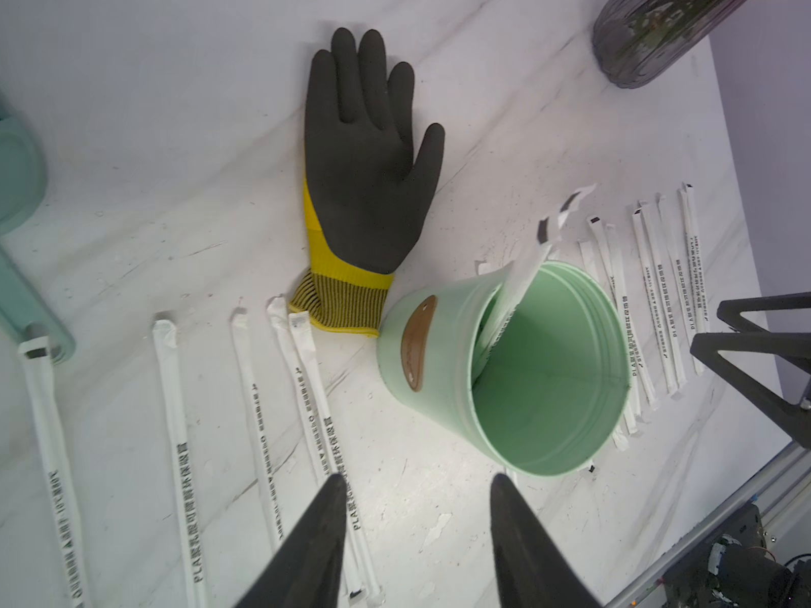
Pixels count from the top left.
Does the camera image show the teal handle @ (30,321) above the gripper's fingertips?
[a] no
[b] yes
[b] yes
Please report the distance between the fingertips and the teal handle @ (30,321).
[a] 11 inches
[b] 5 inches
[a] 11 inches
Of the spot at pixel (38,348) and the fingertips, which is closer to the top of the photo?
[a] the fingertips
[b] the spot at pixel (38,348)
[b] the spot at pixel (38,348)
